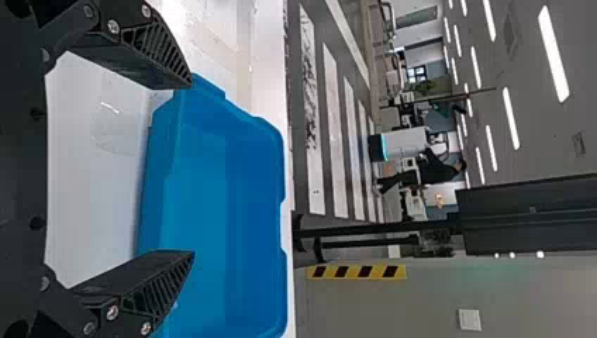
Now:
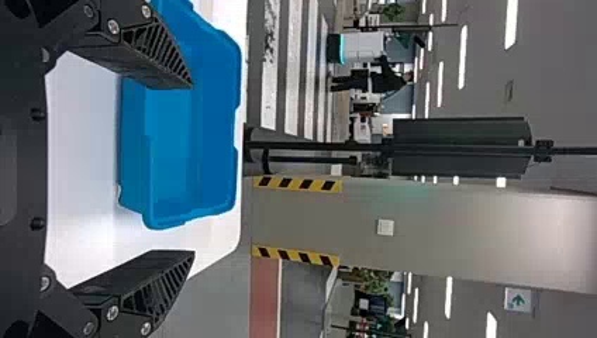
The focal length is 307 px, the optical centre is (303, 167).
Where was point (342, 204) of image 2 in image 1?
[411, 293]
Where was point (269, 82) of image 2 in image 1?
[315, 167]
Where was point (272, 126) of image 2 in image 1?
[321, 210]
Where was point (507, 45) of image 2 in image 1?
[561, 98]
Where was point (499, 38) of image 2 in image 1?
[550, 93]
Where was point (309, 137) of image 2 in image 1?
[360, 217]
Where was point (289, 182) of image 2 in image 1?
[346, 270]
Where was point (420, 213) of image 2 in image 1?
[511, 299]
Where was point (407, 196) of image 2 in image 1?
[489, 278]
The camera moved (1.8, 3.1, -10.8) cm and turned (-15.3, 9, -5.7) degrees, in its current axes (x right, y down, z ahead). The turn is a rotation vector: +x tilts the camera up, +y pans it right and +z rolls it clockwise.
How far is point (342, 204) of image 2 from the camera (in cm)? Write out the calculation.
Match in image 1: (411, 293)
Lens distortion: small
Corrected for the turn = (411, 293) rotated by (15.3, -9, 5.7) degrees = (346, 209)
Parallax in y = 209 − 204 = 5 px, too small to triangulate
Depth by eye ≈ 256.1 cm
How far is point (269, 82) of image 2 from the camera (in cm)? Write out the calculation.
Match in image 1: (315, 167)
Lens distortion: small
Corrected for the turn = (315, 167) rotated by (15.3, -9, 5.7) degrees = (270, 81)
Parallax in x = 270 − 269 = 1 px, too small to triangulate
Depth by eye ≈ 301.8 cm
